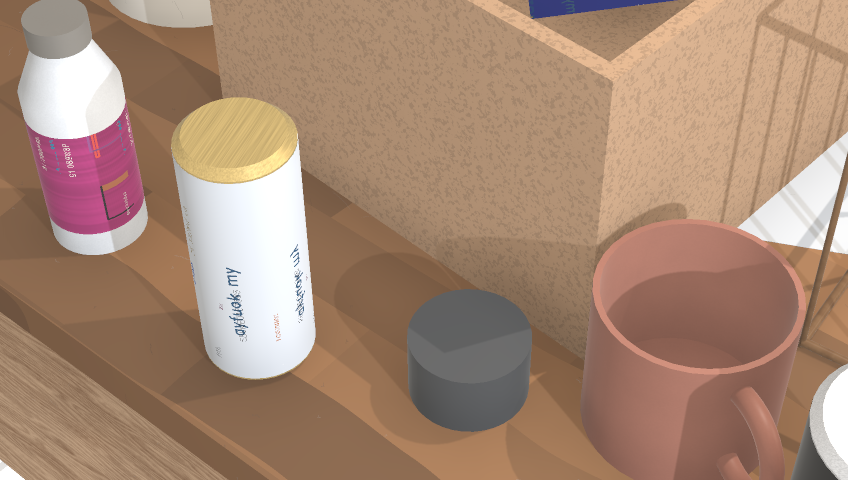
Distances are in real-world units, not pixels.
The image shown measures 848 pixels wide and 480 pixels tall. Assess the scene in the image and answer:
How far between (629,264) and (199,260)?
19.0 centimetres

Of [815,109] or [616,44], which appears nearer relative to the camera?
[815,109]

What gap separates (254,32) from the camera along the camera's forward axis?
30.40 inches

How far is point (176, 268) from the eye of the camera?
0.76m

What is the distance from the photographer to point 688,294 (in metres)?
0.70

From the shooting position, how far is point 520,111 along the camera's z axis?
0.65m

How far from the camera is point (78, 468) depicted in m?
1.83

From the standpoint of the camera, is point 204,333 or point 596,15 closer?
point 204,333

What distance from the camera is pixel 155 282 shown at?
75.4 cm

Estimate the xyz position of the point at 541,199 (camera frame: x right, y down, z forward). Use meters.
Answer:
(0.052, -0.018, 0.671)

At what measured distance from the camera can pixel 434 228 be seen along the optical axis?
749 mm

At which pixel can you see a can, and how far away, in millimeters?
(246,235), 636 millimeters

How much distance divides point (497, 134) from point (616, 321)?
10.5 centimetres

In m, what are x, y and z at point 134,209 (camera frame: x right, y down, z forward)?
(-0.147, -0.015, 0.763)

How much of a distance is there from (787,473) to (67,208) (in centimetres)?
36.6

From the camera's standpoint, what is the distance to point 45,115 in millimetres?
703

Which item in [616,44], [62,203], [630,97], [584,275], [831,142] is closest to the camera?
[630,97]

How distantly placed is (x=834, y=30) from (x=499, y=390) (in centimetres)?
24.9
